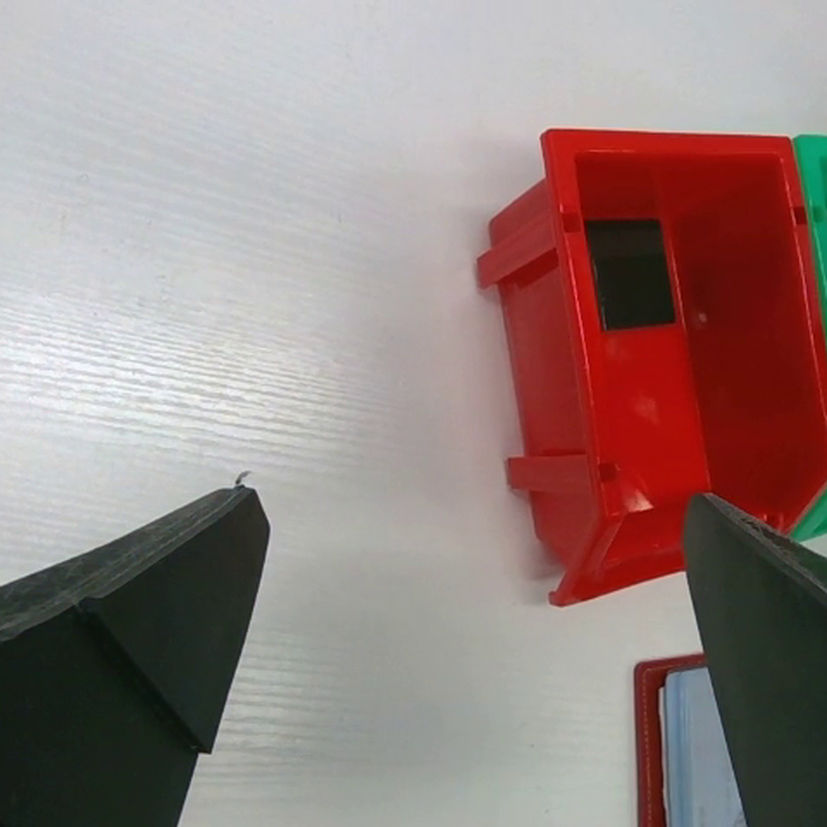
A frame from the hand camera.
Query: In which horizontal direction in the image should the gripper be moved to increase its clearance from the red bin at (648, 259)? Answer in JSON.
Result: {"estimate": "left"}
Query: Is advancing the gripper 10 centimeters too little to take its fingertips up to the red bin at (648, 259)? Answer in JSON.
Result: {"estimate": true}
